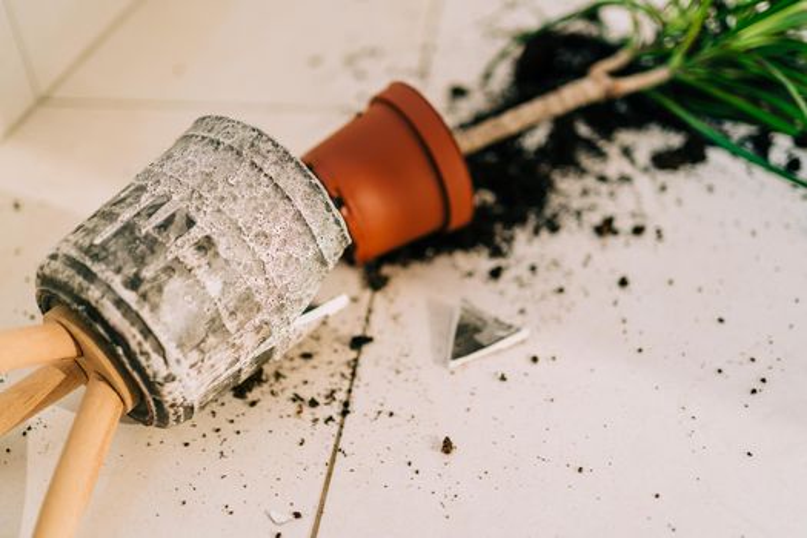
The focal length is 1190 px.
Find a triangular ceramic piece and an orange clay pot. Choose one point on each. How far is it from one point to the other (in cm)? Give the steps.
Triangular ceramic piece: at (480, 335), depth ~ 75.4 cm
Orange clay pot: at (394, 172), depth ~ 74.1 cm
Difference across the image ~ 11.5 cm
Depth difference = 75.4 - 74.1 = 1.3 cm
Distance = sqrt(difference across the image**2 + depth difference**2) = sqrt(11.5**2 + 1.3**2) = 11.6 cm
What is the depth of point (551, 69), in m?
0.901
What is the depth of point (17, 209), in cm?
79.8
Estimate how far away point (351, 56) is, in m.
0.925
